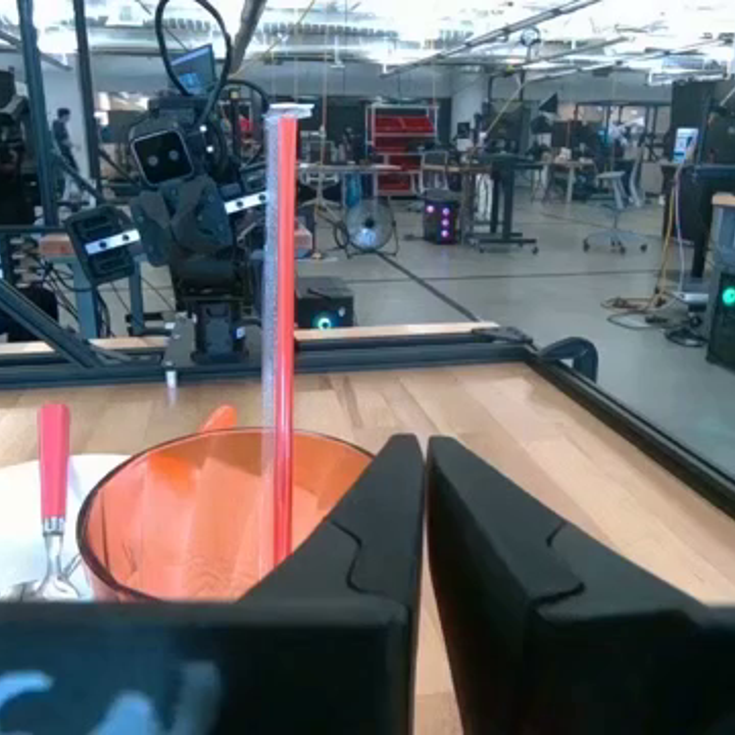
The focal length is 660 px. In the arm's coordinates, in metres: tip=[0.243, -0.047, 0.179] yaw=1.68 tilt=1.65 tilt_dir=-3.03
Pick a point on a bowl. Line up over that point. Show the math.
Bowl: pixel (176, 517)
Spot straight below the gripper: below the image
Offset right in the image ~ -0.068 m
Offset up in the image ~ 0.089 m
Image right, in the arm's axes = (cos(yaw), sin(yaw)) = (cos(1.68), sin(1.68)) = (-0.109, 0.994)
Image up, in the arm's axes = (-sin(yaw), cos(yaw)) = (-0.994, -0.109)
Move = offset right * image right + offset up * image up = -0.068 * (-0.109, 0.994) + 0.089 * (-0.994, -0.109) = (-0.081, -0.077) m
Goal = tip + move = (0.243, -0.047) + (-0.081, -0.077) = (0.162, -0.124) m
Distance to move = sqrt((-0.081)**2 + (-0.077)**2) = 0.112 m
Already lined up (within 0.02 m)? 0.112 >= 0.02, so no
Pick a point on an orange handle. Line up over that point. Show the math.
Orange handle: pixel (54, 507)
Spot straight below the gripper: below the image
Offset right in the image ~ -0.209 m
Offset up in the image ~ 0.289 m
Image right, in the arm's axes = (cos(yaw), sin(yaw)) = (cos(1.68), sin(1.68)) = (-0.109, 0.994)
Image up, in the arm's axes = (-sin(yaw), cos(yaw)) = (-0.994, -0.109)
Move = offset right * image right + offset up * image up = -0.209 * (-0.109, 0.994) + 0.289 * (-0.994, -0.109) = (-0.264, -0.239) m
Goal = tip + move = (0.243, -0.047) + (-0.264, -0.239) = (-0.021, -0.286) m
Distance to move = sqrt((-0.264)**2 + (-0.239)**2) = 0.356 m
Already lined up (within 0.02 m)? 0.356 >= 0.02, so no
